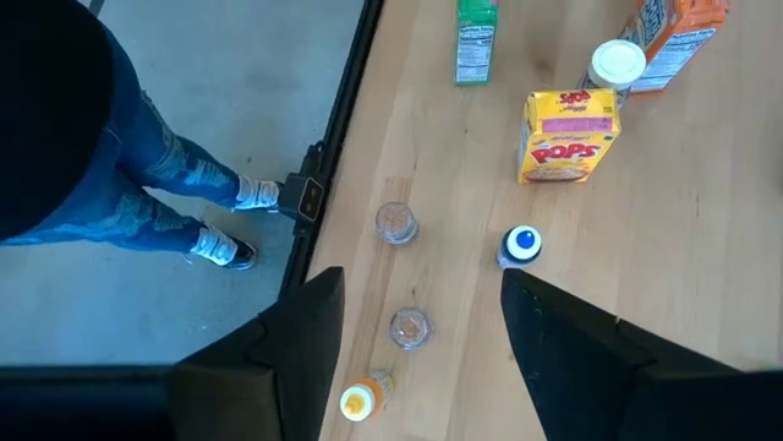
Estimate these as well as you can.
finger alignment to the orange bottle at (359, 402)	Left by 1.4 in, down by 8.0 in
gap fingertips the blue-capped bottle at (521, 245)	9.8 in
fingertips to the cork-topped jar at (410, 327) along approach axis	8.6 in
end effector to the orange bottle at (359, 402) axial	6.2 in
